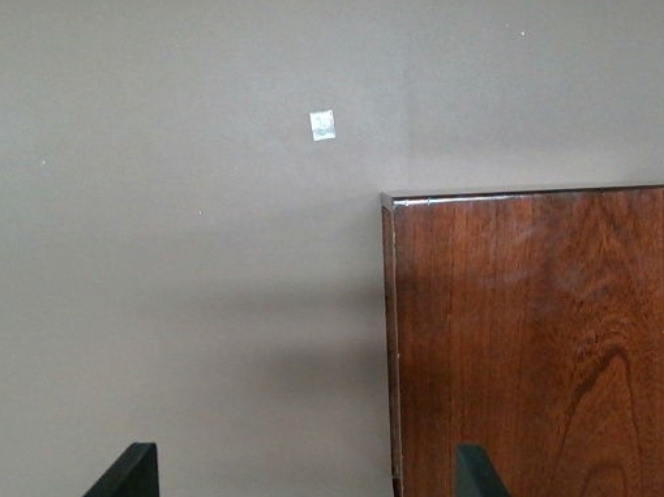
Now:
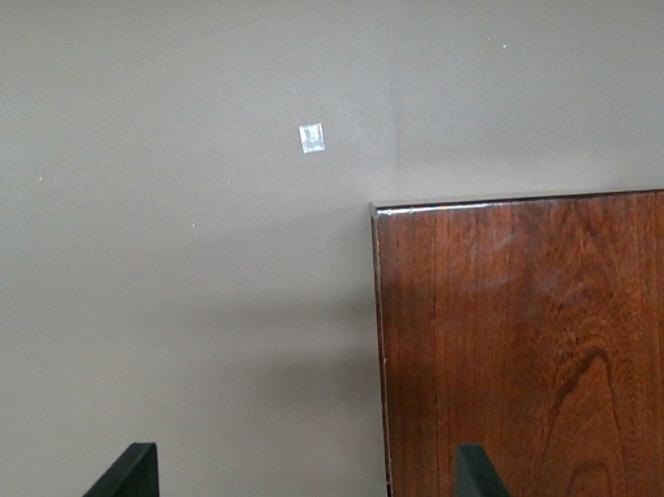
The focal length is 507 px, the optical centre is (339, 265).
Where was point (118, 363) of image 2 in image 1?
[121, 352]
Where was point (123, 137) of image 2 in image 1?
[129, 121]
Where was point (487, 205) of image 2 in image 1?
[507, 197]
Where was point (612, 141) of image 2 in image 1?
[630, 133]
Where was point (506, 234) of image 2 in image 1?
[527, 227]
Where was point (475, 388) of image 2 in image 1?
[490, 385]
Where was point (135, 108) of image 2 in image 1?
[141, 92]
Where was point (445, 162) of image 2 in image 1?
[459, 152]
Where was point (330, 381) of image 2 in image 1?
[337, 374]
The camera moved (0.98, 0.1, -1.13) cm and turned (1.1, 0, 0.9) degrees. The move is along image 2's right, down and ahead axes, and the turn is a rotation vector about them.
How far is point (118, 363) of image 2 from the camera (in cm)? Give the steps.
Same point in image 1: (121, 352)
Lens distortion: small
Corrected for the turn = (121, 352) rotated by (-1.1, 0, -0.9) degrees = (122, 365)
Parallax in x = 122 - 118 = 4 px, too small to triangulate
Depth by eye ≈ 59.5 cm
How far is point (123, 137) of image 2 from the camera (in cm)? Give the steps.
Same point in image 1: (129, 121)
Lens distortion: small
Corrected for the turn = (129, 121) rotated by (-1.1, 0, -0.9) degrees = (128, 135)
Parallax in x = 128 - 123 = 5 px, too small to triangulate
Depth by eye ≈ 55.9 cm
